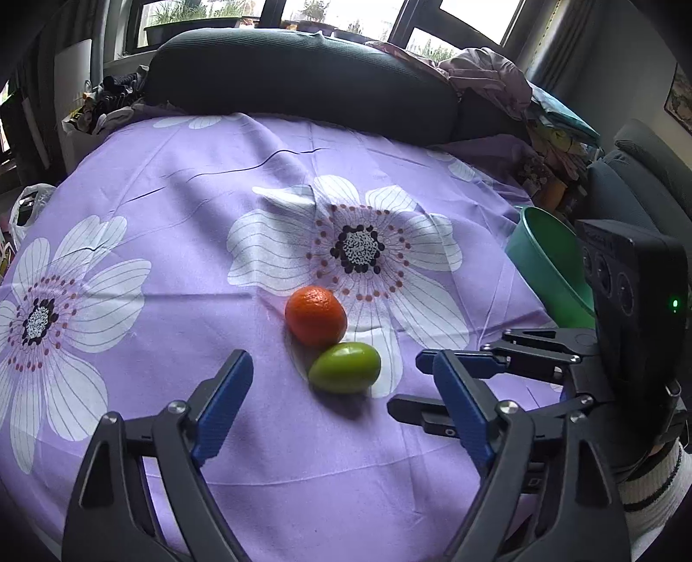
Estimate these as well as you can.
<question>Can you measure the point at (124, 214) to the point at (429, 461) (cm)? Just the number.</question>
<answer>33.7</answer>
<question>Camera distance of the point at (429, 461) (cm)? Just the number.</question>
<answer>13.2</answer>
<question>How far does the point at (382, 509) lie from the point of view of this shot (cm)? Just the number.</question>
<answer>9.9</answer>
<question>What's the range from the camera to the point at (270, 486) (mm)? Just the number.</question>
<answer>94</answer>
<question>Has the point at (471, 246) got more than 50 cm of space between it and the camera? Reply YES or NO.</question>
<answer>NO.</answer>
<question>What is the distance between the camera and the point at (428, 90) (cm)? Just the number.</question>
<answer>49.1</answer>
